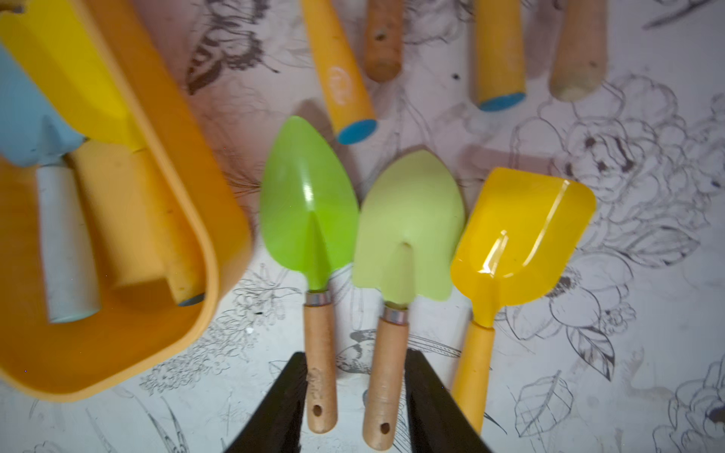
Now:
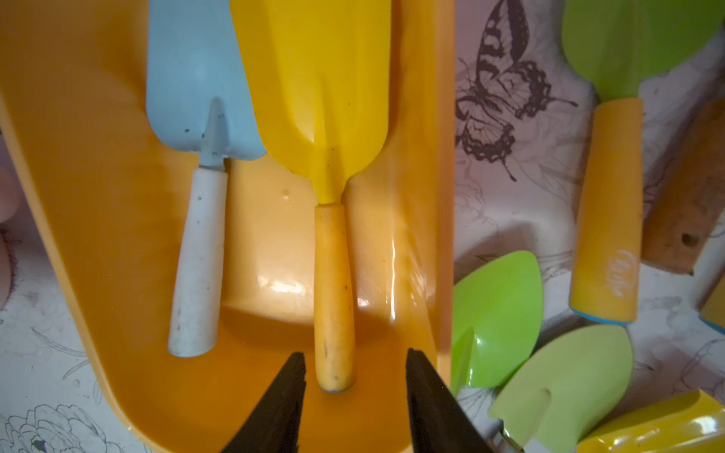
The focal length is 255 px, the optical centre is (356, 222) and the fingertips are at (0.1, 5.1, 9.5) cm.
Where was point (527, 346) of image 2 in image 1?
[352, 204]
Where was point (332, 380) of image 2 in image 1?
[179, 291]
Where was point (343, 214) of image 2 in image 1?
[153, 156]
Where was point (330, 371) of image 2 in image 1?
[174, 285]
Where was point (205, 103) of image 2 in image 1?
[38, 122]
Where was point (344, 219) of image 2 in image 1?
[154, 159]
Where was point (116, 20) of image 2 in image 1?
out of view
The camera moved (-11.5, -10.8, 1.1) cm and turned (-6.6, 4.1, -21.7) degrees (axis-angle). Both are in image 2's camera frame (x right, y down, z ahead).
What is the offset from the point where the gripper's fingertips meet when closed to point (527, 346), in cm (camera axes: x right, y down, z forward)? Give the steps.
In image 1: (352, 204)
Lens distortion: small
Corrected for the turn = (352, 204) rotated by (6.6, -4.1, 21.7) degrees = (347, 171)
Shift in x = 347 - 527 = -180 px
Pixels from centre = 347 - 356 = -9 px
Depth = (focal length * move right - pixels from centre * move ahead) / shift = (255 * (-11.5) - (-9) * 1.1) / (-180) = (-2932.5 - (-9.9)) / (-180) = -2922.6 / (-180) = 16.2 cm
Right of the camera: about 10.9 cm
Down from the camera: about 7.4 cm
From the fingertips = (right, down, depth) - fingertips = (10.9, 7.4, 16.2) - (0.1, 5.1, 9.5) = (10.8, 2.3, 6.7) cm
Is that point where the fingertips would close? no
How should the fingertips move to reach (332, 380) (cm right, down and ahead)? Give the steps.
In image 1: (179, 291)
Lens distortion: small
Corrected for the turn = (179, 291) rotated by (6.6, -4.1, 21.7) degrees = (144, 188)
Shift in y = 188 - 380 = -192 px
Pixels from centre = 188 - 222 = -34 px
Depth = (focal length * move down - pixels from centre * move ahead) / shift = (255 * (-10.8) - (-34) * 1.1) / (-192) = (-2754 - (-37.4)) / (-192) = -2716.6 / (-192) = 14.1 cm
Right of the camera: about -1.3 cm
Down from the camera: about 8.2 cm
From the fingertips = (right, down, depth) - fingertips = (-1.3, 8.2, 14.1) - (0.1, 5.1, 9.5) = (-1.4, 3.1, 4.6) cm
Is that point where the fingertips would close? no
